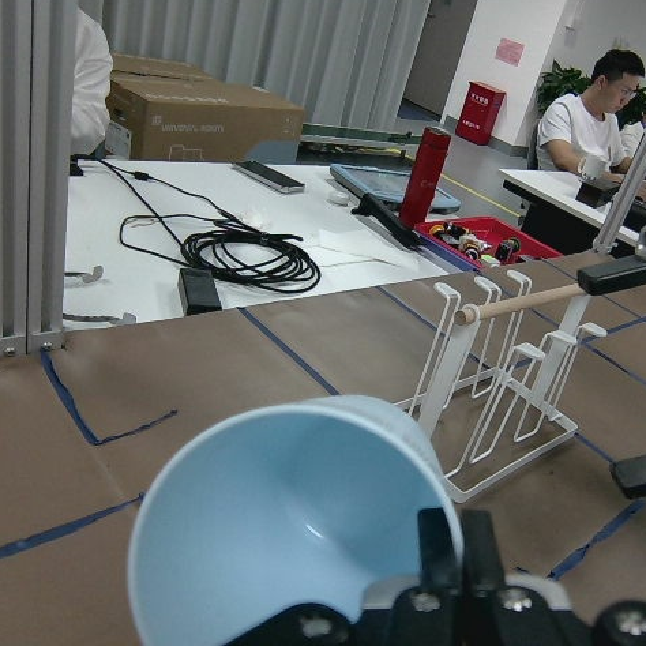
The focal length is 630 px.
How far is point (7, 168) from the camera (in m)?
0.49
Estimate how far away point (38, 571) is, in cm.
42.0
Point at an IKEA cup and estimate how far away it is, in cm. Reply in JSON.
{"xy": [289, 506], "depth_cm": 20.7}
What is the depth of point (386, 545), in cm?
20.8
